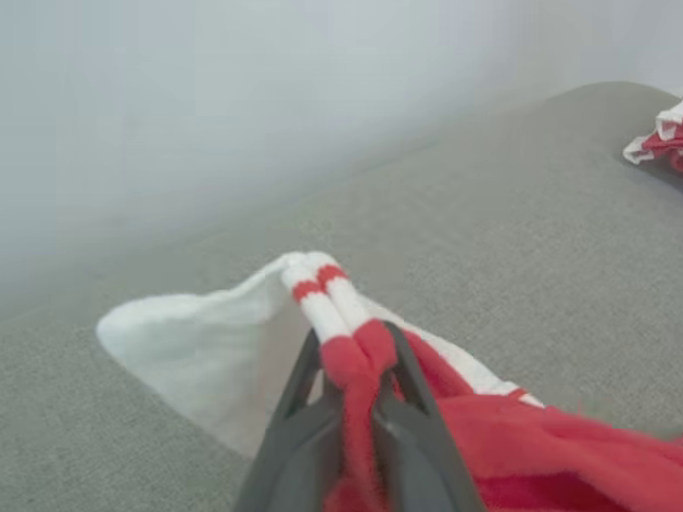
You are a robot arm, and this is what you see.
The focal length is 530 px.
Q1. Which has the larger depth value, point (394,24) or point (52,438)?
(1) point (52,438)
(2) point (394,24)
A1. 2

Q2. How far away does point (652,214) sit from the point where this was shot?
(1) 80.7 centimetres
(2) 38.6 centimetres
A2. 2

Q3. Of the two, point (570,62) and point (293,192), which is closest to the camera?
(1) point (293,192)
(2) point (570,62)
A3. 1

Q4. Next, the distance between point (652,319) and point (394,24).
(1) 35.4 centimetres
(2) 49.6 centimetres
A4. 1

